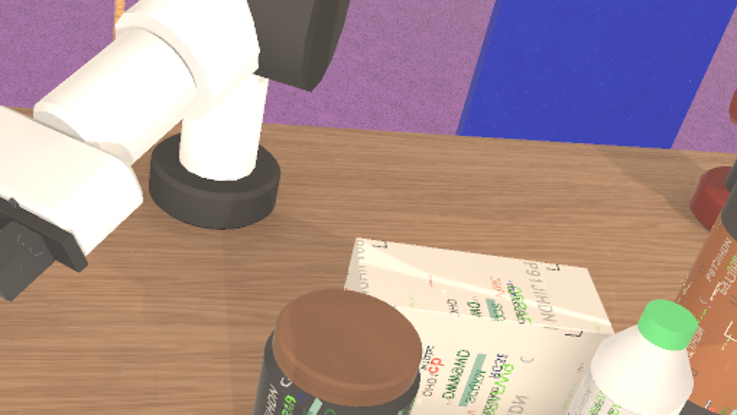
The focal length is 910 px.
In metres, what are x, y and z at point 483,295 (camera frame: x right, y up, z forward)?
(0.072, -0.056, 0.576)

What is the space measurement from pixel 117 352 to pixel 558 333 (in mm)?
285

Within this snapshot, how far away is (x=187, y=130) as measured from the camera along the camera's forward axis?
28.27 inches

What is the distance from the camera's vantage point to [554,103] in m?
2.057

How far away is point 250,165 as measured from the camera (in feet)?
2.429

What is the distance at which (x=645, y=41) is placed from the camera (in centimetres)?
202.2

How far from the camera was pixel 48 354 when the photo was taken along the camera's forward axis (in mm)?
577

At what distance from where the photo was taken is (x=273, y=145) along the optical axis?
0.864 m

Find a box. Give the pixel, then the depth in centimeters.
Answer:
(489,330), 56.3 centimeters

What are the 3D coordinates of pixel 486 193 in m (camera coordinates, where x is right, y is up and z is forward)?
(0.111, 0.013, 0.871)

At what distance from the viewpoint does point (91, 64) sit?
1.377 ft

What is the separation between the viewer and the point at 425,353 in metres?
0.570
